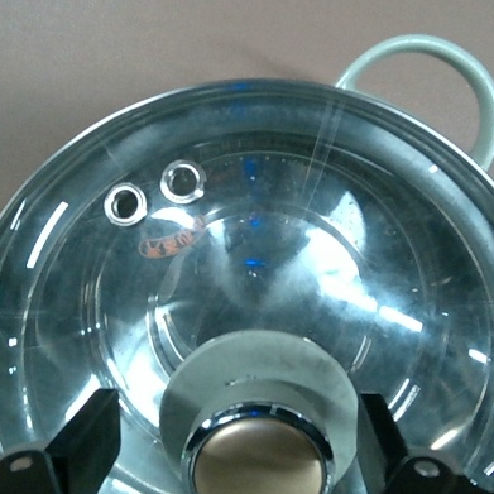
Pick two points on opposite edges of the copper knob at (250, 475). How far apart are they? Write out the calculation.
Physical size ≈ 3.7 cm
Edges: (192, 482), (324, 468)
Size in the image = √((324 - 192)² + (482 - 468)²) = 133 px
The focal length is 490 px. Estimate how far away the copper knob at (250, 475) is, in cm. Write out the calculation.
Distance = focal length × physical size / size in the image = 490 × 3.7 / 133 = 13.6 cm
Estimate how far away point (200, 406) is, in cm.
15.3
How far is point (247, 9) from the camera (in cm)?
29.8
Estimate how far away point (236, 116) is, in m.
0.18
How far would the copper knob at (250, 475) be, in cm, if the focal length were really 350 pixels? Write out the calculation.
Distance = focal length × physical size / size in the image = 350 × 3.7 / 133 = 9.7 cm
